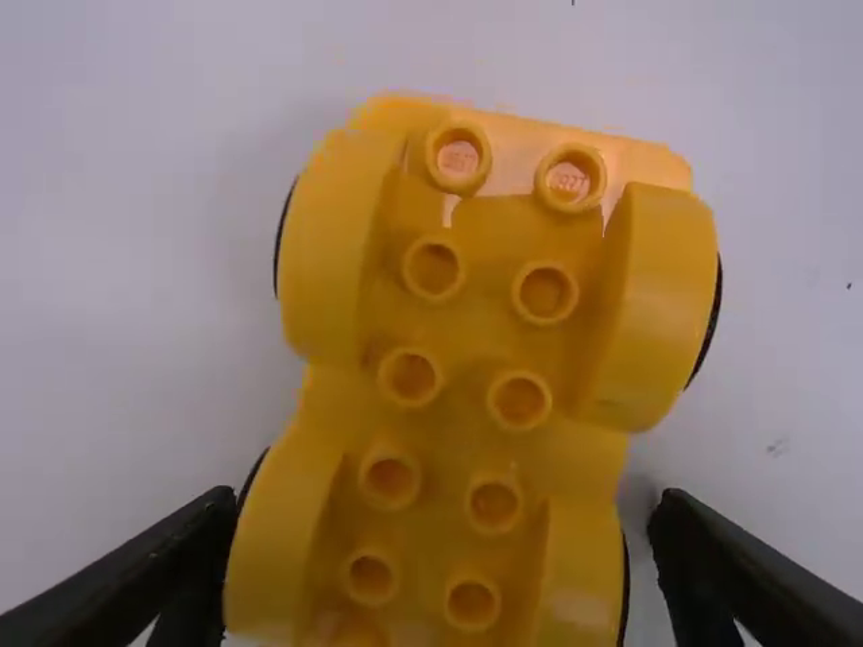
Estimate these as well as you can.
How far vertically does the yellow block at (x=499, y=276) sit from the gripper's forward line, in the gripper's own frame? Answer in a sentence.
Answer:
Nudge it 0.05 m up.
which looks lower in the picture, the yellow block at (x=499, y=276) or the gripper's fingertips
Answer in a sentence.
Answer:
In the picture, the gripper's fingertips appear lower than the yellow block at (x=499, y=276).
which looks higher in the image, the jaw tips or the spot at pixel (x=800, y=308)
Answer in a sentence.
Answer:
The spot at pixel (x=800, y=308) is higher in the image.
